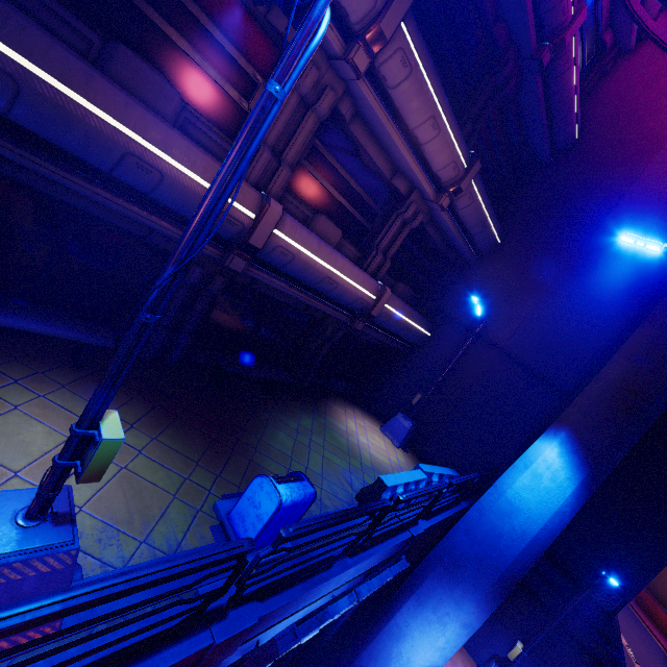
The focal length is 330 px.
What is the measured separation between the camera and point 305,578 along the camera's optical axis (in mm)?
4895

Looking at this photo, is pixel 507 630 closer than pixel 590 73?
Yes

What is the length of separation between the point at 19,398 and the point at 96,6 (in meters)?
5.99

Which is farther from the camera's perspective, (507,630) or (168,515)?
(507,630)

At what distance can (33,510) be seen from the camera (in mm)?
2846

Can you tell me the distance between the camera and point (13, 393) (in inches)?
200

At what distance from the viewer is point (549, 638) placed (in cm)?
1084

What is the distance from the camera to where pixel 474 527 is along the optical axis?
7672 mm

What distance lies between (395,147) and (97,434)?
889 cm

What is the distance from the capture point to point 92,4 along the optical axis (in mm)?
4934

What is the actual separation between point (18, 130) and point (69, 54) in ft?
4.14

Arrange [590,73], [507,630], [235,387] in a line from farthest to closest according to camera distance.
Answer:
[590,73], [507,630], [235,387]

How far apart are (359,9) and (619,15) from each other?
12.4 metres

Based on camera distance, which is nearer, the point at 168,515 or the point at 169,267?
the point at 169,267

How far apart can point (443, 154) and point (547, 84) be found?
17.1ft

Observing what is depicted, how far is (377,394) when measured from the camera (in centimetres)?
1534

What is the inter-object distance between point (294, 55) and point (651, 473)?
1492cm

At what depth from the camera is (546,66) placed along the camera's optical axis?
1019 centimetres

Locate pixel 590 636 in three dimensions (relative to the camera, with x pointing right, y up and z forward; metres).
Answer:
(7.80, -9.19, 10.12)

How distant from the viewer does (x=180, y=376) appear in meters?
8.21

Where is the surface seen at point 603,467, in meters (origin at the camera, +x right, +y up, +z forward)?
(6.61, -3.27, 8.15)

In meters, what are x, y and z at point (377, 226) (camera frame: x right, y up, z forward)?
(1.42, 3.43, 10.71)

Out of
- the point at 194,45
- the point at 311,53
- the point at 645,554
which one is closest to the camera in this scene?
the point at 311,53
